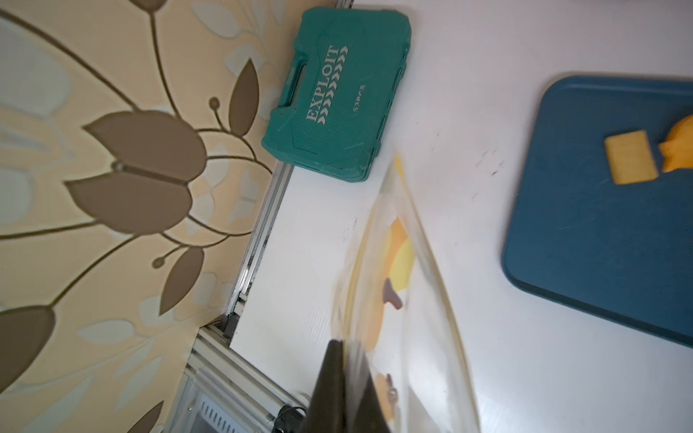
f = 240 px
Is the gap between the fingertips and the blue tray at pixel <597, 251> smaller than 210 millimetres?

No

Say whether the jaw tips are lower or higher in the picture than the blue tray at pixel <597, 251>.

Lower

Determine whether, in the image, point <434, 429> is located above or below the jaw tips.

Below

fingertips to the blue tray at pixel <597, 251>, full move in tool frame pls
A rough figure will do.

Right by 30 centimetres, down by 8 centimetres, forward by 18 centimetres

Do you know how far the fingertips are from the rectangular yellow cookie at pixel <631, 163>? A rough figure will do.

Approx. 39 centimetres

